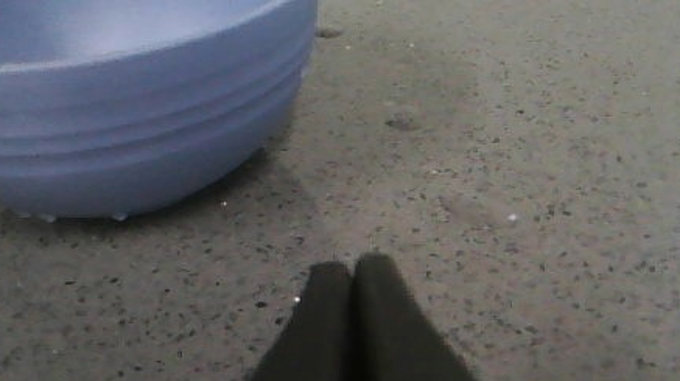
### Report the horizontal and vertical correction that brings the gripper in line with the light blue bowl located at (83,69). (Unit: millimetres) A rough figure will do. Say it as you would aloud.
left: sixty-six millimetres and up: fifteen millimetres

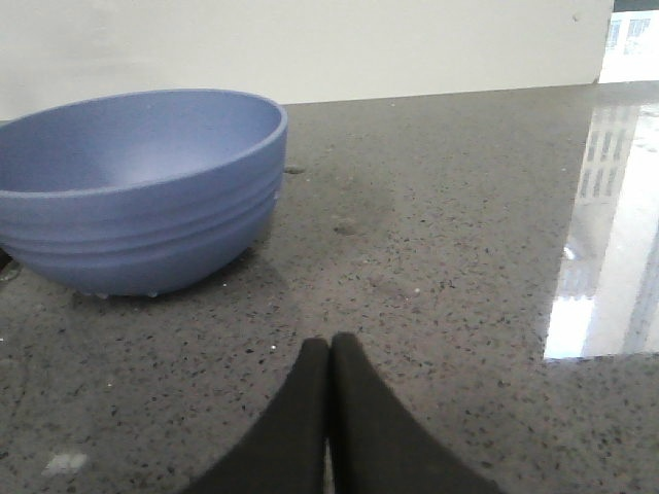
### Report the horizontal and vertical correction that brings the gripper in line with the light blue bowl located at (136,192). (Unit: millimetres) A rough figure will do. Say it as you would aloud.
left: seventy millimetres and up: twenty-two millimetres

